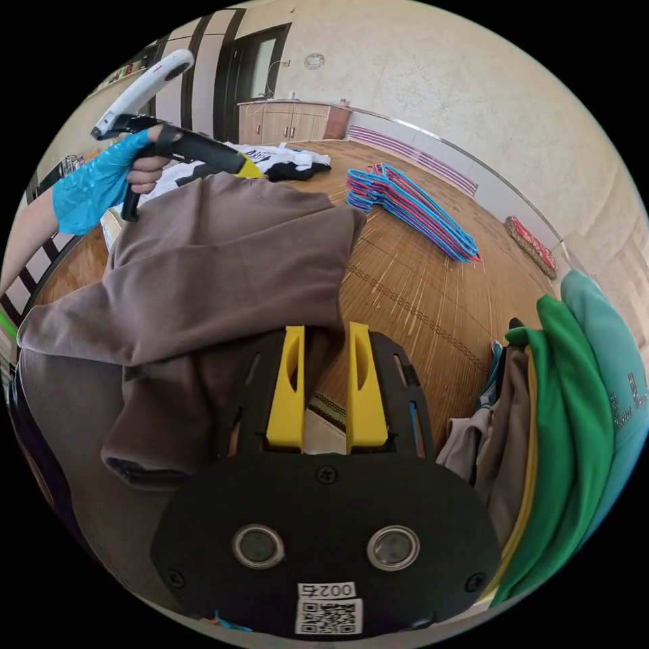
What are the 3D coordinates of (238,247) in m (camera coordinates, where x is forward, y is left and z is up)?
(0.222, 0.118, 0.108)

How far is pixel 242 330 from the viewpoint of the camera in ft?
0.553

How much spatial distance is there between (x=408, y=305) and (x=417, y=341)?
6.0cm

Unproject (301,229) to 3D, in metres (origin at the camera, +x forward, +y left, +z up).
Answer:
(0.242, 0.035, 0.139)

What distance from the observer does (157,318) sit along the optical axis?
0.156 metres

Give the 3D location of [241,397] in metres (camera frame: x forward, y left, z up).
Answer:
(0.071, 0.035, -0.028)

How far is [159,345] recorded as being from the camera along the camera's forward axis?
5.55 inches

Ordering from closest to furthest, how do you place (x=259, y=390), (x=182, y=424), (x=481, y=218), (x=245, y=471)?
(x=245, y=471), (x=259, y=390), (x=182, y=424), (x=481, y=218)

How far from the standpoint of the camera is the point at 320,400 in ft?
0.588

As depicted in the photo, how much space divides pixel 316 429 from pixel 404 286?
259 millimetres

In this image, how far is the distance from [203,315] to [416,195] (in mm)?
636

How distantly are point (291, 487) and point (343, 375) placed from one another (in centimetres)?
16.1

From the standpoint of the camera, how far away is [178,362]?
14.3cm

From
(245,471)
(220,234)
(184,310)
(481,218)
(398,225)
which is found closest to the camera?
(245,471)

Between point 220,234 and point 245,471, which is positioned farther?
point 220,234

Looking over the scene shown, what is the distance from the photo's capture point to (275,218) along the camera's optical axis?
281mm

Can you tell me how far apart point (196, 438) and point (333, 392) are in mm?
136

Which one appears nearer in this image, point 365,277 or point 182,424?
point 182,424

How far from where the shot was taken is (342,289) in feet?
0.864

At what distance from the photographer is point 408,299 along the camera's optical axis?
288mm

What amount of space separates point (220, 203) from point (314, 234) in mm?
228

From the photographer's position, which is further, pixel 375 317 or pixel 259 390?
pixel 375 317

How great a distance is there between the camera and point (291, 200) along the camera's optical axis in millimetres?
318
